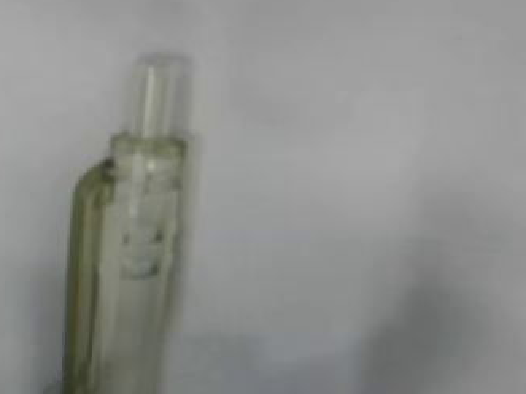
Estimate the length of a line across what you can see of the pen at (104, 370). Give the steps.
Actual span ≈ 1.6 cm
Edges: (62, 367), (162, 374)
Apparent span = sqrt((162 - 62)^2 + (374 - 367)^2) = 100 px
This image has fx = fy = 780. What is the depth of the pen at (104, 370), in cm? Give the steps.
Distance from the camera = focal length * actual span / apparent span = 780 * 1.6 / 100 = 12.5 cm
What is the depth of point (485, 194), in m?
0.11
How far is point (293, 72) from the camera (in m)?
0.11
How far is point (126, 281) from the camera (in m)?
0.11
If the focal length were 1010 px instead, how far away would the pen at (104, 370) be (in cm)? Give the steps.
Distance from the camera = focal length * actual span / apparent span = 1010 * 1.6 / 100 = 16.2 cm
